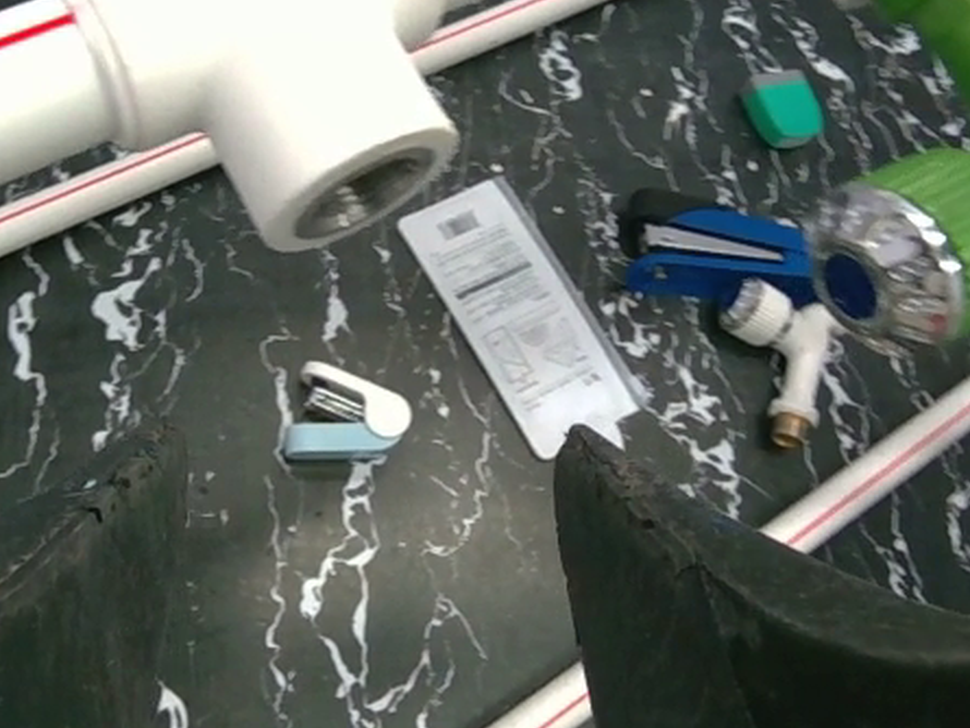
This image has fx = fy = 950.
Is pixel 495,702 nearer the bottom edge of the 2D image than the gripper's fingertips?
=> Yes.
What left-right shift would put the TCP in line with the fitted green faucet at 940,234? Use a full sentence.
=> The left/right gap between the gripper fingers and the fitted green faucet at 940,234 measures 108 millimeters to the right.
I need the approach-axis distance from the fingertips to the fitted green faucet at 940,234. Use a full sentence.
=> Counting only the direction the gripper points, the fitted green faucet at 940,234 is ahead of the jaw tips by 45 millimeters.
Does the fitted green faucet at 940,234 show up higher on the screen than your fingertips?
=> Yes.
